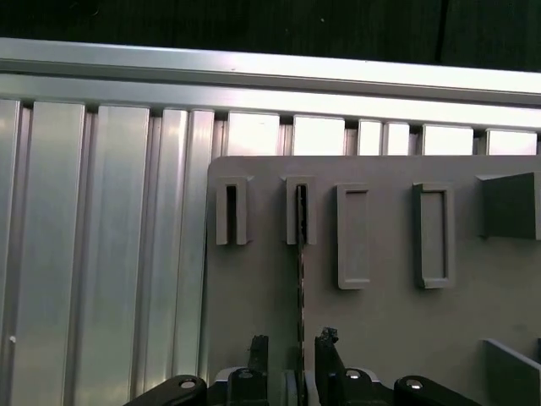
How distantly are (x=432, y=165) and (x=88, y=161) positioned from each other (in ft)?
0.676

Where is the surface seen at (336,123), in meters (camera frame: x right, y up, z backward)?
(0.040, 0.051, -0.203)

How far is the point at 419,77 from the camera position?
204 mm

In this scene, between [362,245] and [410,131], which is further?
[410,131]

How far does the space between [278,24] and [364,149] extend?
1.000m

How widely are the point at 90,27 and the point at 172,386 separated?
125.2 centimetres

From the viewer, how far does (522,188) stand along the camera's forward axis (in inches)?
6.48

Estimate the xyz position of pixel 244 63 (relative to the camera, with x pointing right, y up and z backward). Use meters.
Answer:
(-0.015, 0.088, -0.203)

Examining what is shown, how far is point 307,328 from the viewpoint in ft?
0.634

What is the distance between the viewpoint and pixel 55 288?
199mm

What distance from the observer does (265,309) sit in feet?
0.638

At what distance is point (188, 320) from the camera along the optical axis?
0.657 ft

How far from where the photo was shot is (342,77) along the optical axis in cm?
20.3

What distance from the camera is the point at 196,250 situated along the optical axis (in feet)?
0.658

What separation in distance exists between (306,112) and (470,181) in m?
0.106

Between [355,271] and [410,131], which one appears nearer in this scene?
[355,271]
